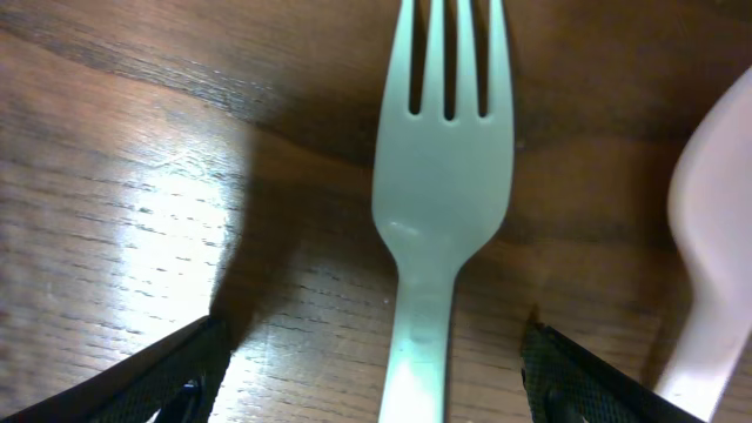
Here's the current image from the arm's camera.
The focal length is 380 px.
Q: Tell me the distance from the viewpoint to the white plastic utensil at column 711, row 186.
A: Roughly 7.7 centimeters from the viewpoint.
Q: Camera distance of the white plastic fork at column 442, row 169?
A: It's roughly 7.7 centimeters from the lens.
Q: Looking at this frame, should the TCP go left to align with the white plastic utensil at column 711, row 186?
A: nope
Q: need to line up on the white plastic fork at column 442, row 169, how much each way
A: Move the gripper 1.4 centimeters right and 4.6 centimeters up.
